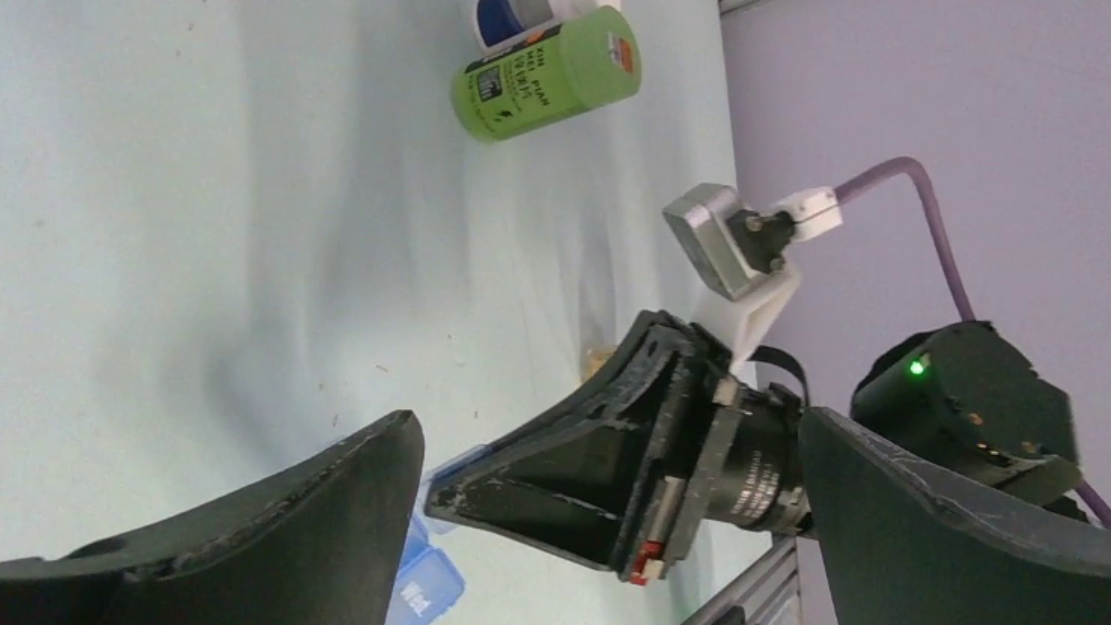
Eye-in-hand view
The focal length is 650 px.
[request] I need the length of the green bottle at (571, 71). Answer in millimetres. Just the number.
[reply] 114
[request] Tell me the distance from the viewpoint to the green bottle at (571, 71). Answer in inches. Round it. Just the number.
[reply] 14
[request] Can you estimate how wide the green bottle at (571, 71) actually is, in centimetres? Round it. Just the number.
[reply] 5
